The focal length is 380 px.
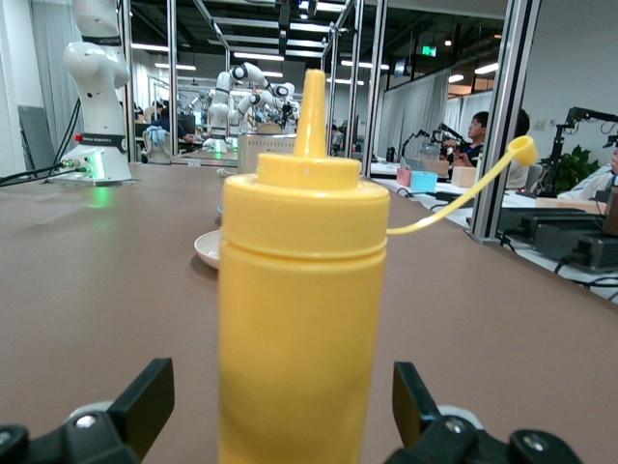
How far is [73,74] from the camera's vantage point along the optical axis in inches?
40.72

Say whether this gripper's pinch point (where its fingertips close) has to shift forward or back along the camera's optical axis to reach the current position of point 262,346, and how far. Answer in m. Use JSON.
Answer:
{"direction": "back", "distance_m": 0.034}

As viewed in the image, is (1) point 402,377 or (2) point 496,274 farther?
(2) point 496,274

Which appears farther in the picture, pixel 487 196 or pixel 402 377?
pixel 487 196

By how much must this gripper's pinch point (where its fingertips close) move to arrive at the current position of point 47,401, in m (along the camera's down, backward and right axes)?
(0.051, -0.080, -0.163)

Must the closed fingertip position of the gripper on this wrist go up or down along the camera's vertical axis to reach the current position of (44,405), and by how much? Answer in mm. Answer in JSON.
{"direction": "down", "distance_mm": 52}

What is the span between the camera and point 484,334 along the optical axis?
1.221 feet

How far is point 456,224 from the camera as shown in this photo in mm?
892

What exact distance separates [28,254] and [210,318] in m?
0.326

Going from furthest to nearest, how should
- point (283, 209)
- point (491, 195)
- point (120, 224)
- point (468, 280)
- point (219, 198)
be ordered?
point (219, 198), point (491, 195), point (120, 224), point (468, 280), point (283, 209)

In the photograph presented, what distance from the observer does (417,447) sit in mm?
95

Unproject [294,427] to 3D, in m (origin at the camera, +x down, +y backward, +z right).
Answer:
(0.071, -0.136, -0.006)

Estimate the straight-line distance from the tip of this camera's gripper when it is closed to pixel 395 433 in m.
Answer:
0.118

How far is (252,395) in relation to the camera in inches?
5.35

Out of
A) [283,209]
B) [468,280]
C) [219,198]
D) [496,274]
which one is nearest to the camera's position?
[283,209]

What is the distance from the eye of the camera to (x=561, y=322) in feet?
1.354

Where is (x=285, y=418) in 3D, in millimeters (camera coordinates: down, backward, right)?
(67, -135, -9)

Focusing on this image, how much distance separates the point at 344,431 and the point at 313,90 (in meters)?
0.130

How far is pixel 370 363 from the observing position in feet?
0.482

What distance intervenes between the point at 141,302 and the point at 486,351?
345 millimetres

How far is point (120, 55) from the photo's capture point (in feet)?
3.694

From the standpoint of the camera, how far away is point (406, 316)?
1.316 feet

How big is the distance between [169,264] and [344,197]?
44.2 cm

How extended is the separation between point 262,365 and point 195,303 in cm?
29.0

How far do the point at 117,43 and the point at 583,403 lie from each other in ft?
4.429

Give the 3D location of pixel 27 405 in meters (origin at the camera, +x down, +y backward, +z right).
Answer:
(0.111, -0.240, -0.183)
